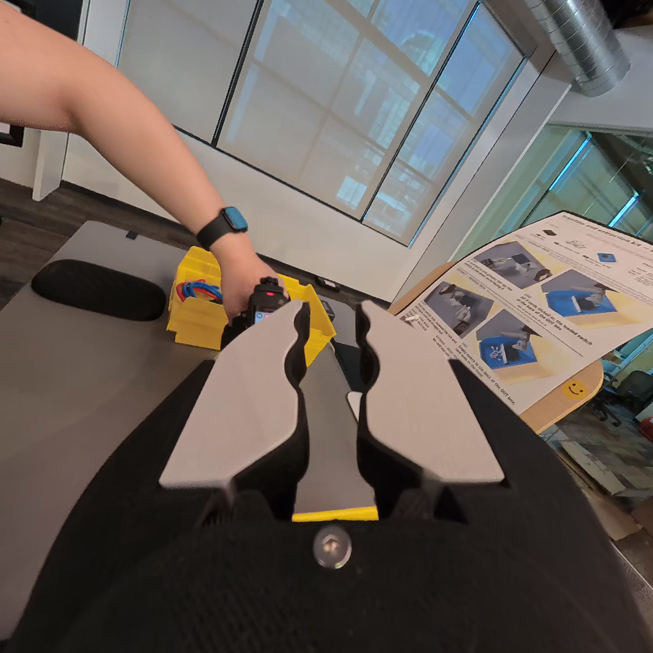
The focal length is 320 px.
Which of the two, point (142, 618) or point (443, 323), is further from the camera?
point (443, 323)

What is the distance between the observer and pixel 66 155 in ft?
7.93

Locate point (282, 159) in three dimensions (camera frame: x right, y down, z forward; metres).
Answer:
(-0.385, -1.514, 2.897)

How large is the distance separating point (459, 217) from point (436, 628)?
12.848 ft

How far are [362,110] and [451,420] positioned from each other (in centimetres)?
342.6

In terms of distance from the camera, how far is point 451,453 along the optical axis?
0.07 m

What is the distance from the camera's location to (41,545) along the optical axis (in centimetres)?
28.6

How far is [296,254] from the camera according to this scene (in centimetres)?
337.1

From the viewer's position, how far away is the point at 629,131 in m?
2.42

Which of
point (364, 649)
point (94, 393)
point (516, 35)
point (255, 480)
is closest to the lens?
point (364, 649)

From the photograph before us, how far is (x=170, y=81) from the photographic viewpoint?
2395 millimetres

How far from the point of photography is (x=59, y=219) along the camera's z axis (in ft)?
6.95

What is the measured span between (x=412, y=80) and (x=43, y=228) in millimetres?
3064

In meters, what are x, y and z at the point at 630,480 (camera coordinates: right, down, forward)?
(3.047, 1.533, 3.141)

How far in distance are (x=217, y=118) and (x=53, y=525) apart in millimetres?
3012

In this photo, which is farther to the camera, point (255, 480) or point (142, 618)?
point (255, 480)

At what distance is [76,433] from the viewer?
0.37 m
